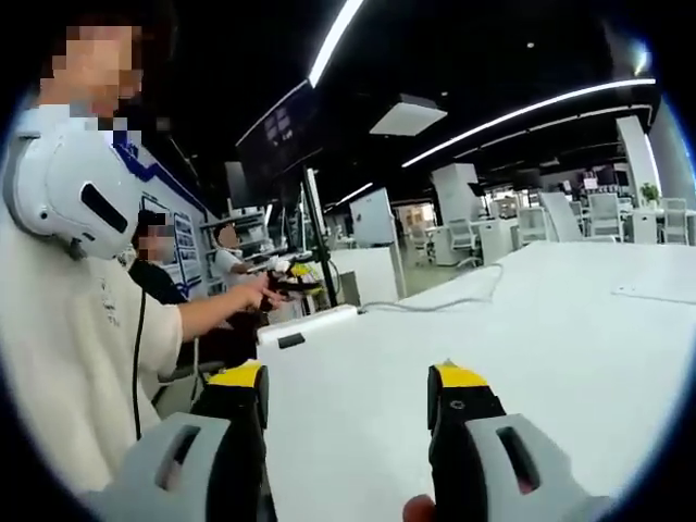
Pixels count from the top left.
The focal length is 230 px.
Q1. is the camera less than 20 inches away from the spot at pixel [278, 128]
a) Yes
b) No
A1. b)

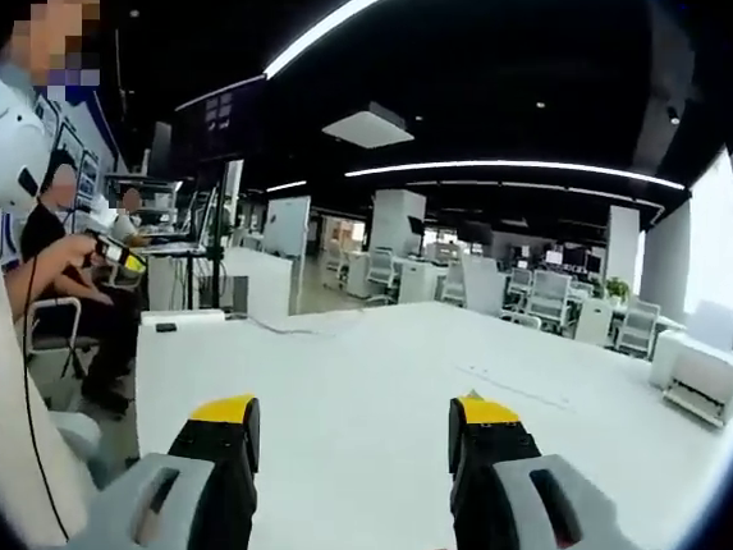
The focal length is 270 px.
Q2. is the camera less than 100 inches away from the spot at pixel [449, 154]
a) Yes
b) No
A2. b)

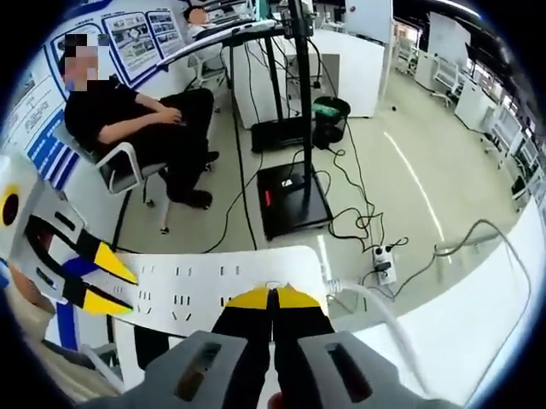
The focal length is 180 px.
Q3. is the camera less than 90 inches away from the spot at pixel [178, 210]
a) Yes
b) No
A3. a)

